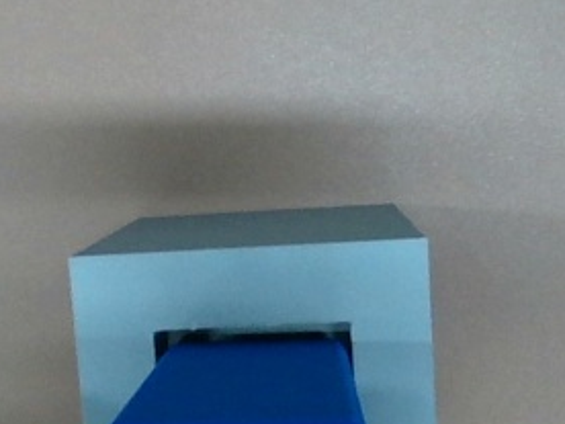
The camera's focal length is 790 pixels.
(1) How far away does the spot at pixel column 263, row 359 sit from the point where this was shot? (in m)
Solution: Maybe 0.171m.
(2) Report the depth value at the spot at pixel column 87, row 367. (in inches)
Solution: Maybe 7.8in.
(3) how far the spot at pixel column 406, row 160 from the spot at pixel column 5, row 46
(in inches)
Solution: About 5.5in apart.
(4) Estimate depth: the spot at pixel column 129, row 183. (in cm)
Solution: Roughly 26.7cm.
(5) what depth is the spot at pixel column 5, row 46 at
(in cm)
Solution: Estimated at 26.4cm.
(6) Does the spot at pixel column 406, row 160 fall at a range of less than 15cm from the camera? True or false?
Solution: False
